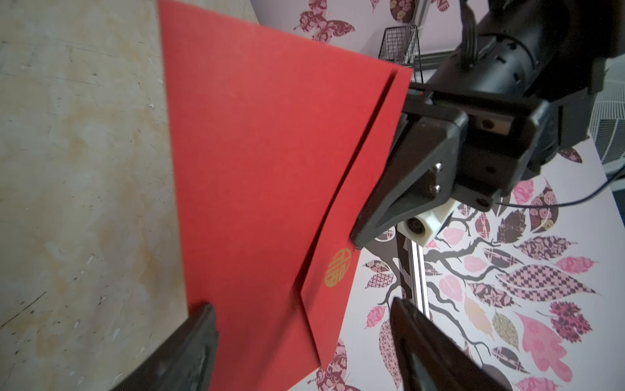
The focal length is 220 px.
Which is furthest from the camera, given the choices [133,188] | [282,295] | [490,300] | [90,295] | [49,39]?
[490,300]

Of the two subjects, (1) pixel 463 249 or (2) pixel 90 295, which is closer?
(2) pixel 90 295

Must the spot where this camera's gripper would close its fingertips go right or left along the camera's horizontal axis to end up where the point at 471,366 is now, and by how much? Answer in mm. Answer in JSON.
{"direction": "right", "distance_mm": 45}

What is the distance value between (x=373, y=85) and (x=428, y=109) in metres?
0.05

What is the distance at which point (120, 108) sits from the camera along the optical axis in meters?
0.23

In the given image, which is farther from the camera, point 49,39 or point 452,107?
point 49,39

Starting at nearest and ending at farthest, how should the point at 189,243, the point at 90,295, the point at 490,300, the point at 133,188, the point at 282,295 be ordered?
the point at 189,243 → the point at 282,295 → the point at 90,295 → the point at 133,188 → the point at 490,300

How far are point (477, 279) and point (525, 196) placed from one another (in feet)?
0.85

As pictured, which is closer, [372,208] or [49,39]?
[372,208]

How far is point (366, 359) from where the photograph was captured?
0.62 meters

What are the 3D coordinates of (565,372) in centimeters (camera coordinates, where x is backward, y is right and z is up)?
(-50.6, 60.3, -39.7)

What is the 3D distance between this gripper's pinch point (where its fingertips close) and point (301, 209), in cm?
4.3

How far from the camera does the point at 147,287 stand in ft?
0.83

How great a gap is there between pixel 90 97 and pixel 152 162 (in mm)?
81

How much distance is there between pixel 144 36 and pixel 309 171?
0.974ft

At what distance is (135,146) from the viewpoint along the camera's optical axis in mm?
246

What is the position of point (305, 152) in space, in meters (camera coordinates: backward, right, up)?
(-0.094, 0.000, 0.014)

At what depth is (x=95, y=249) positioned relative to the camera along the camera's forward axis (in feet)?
0.67

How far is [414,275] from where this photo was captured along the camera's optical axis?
0.60 meters

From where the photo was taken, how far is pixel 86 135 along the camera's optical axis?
19.9 centimetres

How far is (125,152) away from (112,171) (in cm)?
2.3

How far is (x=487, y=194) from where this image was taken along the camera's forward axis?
139 mm

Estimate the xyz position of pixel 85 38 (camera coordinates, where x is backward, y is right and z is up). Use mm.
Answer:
(-201, -202, 128)

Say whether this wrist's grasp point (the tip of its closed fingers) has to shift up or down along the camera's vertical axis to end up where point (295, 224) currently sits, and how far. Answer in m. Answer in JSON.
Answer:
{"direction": "up", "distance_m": 0.034}

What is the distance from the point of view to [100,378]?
206 millimetres

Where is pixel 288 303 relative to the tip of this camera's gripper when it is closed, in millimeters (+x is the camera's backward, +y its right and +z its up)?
(-32, -10, -12)

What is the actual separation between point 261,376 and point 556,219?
0.83 m
